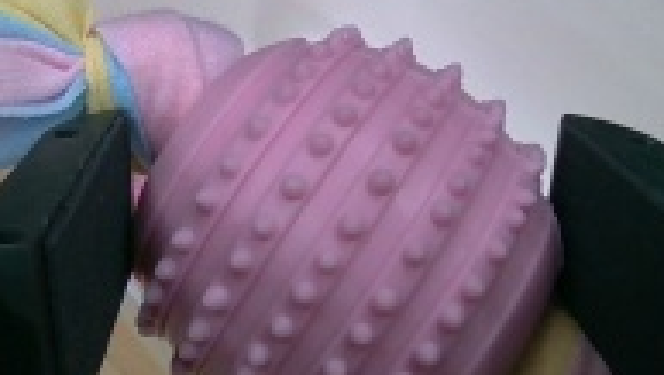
distance from camera to the pink dog toy located at 345,245 (inches)? Answer: approximately 3.4 inches
Distance of the surface at 232,98 relative to the pink dog toy located at 345,245 (inches)? Answer: approximately 1.0 inches
farther from camera: the surface at 12,318 or the surface at 232,98? Answer: the surface at 232,98
